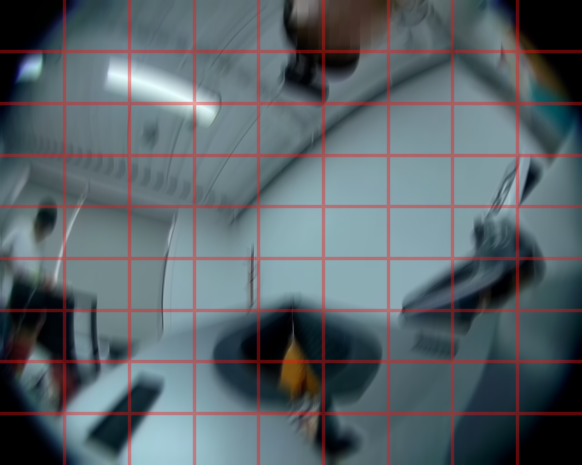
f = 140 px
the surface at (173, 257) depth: 1.75 metres
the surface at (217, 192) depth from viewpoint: 2.46 metres
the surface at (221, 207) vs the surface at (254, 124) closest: The surface at (254, 124)
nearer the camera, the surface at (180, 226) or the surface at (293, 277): The surface at (293, 277)
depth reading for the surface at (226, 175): 2.15 metres
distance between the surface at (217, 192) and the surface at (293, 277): 2.24 metres
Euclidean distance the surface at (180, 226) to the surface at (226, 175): 1.21 metres
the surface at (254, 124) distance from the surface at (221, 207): 1.85 metres
